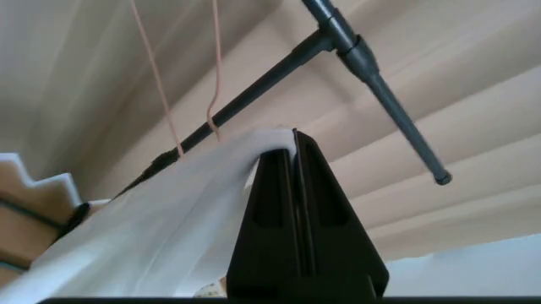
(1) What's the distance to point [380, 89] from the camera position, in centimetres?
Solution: 32.4 centimetres
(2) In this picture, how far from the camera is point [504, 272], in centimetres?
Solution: 82.8 centimetres
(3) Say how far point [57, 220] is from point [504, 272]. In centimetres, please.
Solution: 151.2 centimetres
